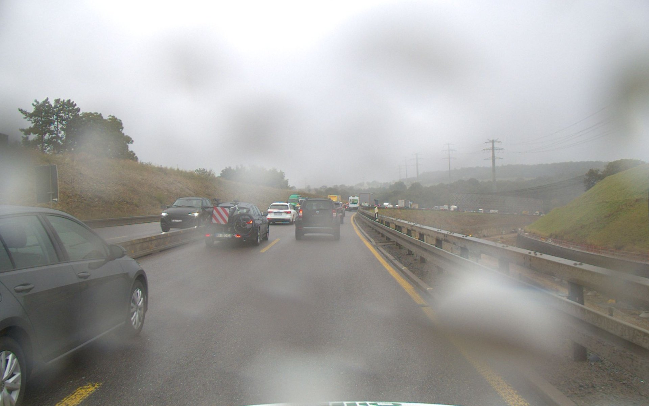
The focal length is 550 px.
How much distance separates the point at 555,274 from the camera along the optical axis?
17.6 feet

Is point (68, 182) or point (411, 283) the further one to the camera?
point (68, 182)

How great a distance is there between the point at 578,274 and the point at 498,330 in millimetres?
1626

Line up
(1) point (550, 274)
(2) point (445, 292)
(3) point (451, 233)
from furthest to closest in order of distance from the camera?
(3) point (451, 233)
(2) point (445, 292)
(1) point (550, 274)

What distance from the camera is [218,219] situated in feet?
55.4

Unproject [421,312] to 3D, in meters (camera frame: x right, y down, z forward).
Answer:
(1.27, 1.50, 7.62)

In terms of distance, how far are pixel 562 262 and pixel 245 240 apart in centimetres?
1311

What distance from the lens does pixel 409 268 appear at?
12154 millimetres

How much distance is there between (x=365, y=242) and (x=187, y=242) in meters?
7.16

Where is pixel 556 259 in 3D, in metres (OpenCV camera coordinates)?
(2.35, 0.59, 5.65)

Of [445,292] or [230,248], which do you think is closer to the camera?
[445,292]

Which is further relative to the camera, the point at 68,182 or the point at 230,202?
the point at 68,182

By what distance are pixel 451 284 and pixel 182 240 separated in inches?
455

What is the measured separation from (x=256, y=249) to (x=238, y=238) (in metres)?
0.68

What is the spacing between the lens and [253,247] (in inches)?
672

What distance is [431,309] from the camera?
7894mm

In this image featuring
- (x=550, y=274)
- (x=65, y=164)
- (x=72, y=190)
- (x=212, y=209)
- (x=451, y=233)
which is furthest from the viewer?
(x=65, y=164)

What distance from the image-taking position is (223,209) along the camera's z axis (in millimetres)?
16950

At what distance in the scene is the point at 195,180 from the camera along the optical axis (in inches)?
658

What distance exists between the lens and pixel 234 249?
16.9 metres

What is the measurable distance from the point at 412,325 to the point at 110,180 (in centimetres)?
5761

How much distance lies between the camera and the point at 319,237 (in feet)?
69.6

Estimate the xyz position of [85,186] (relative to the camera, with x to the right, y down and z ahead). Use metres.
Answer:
(-22.55, -1.15, 50.32)
